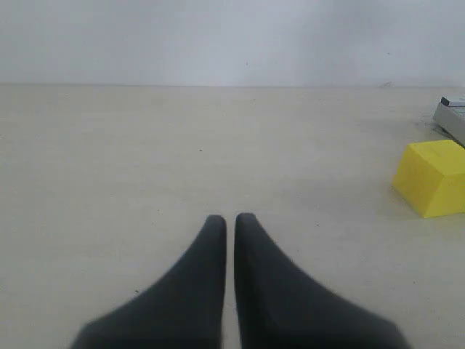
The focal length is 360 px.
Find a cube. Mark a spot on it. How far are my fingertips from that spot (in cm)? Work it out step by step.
Where the fingertips would meet: at (235, 254), depth ~ 12.0 cm
Cube: at (434, 177), depth ~ 37.2 cm
Ahead = object depth - fingertip depth = 37.2 - 12.0 = 25.2 cm
Right of the fingertips ~ 20.7 cm
Down from the fingertips ~ -1.3 cm
Total distance = sqrt(ahead**2 + right**2 + down**2) = sqrt(25.2**2 + 20.7**2 + (-1.3)**2) = 32.6 cm
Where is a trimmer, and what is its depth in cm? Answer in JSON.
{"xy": [454, 117], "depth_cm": 53.7}
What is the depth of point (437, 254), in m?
0.348
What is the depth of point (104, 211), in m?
0.379
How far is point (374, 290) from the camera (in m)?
0.309
